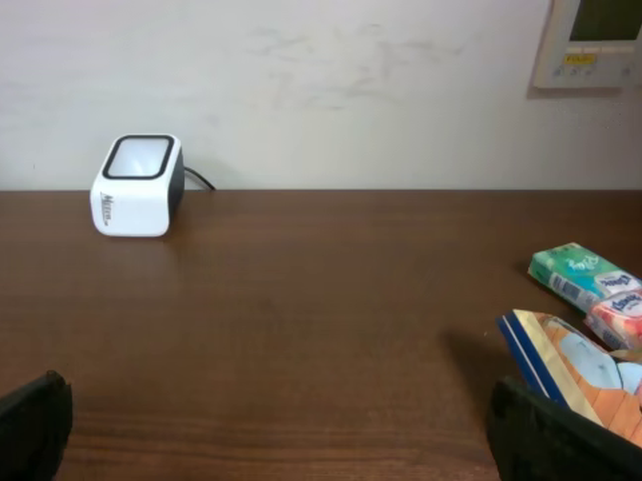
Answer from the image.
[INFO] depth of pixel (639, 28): 22 in
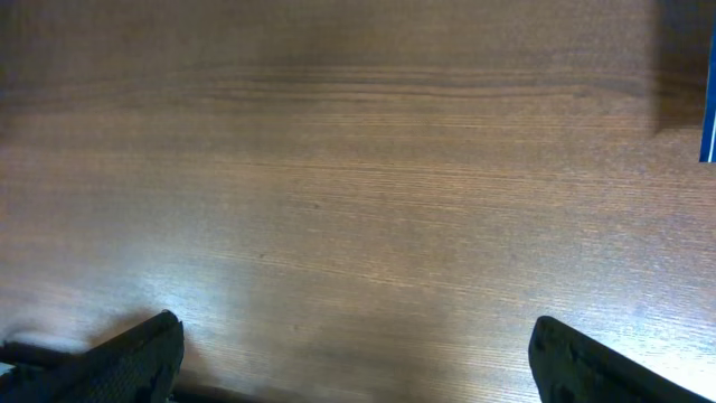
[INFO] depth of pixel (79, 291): 17 in
